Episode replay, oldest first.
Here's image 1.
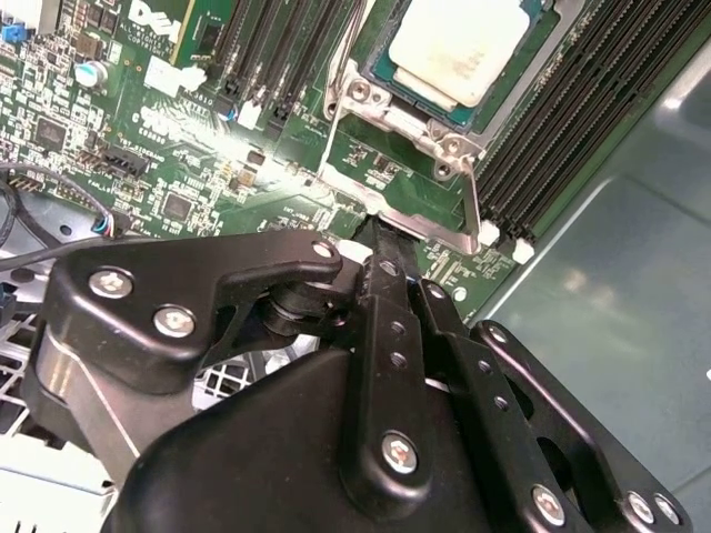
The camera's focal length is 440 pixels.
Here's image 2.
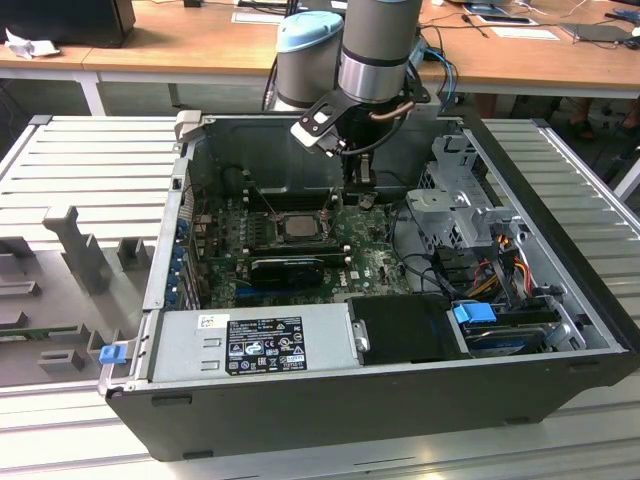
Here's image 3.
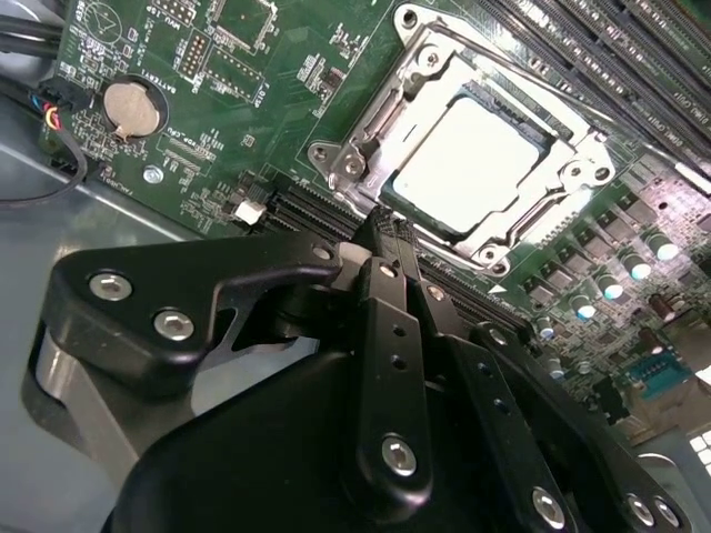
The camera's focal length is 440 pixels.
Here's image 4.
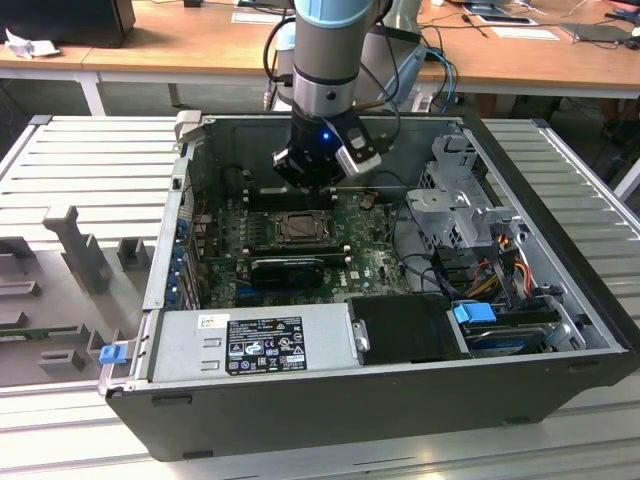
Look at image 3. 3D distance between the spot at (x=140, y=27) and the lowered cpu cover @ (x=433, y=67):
10.0 cm
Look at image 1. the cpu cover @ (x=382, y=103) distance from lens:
17.9 cm
